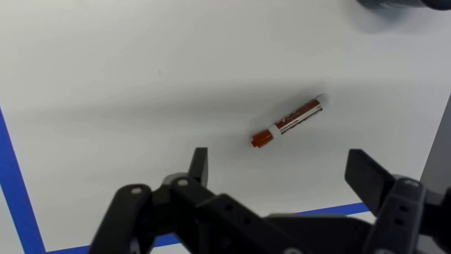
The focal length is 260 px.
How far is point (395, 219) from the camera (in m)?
0.086
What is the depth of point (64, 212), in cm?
32.7
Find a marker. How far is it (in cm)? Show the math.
Location: (314, 107)
Endpoints: (252, 144), (328, 98)
Size in the image = sqrt((328 - 252)^2 + (144 - 98)^2) = 89 px
Actual size: about 12.3 cm
Distance from the camera = focal length * actual size / size in the image = 260 * 12.3 / 89 = 35.9 cm
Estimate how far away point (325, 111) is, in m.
0.365
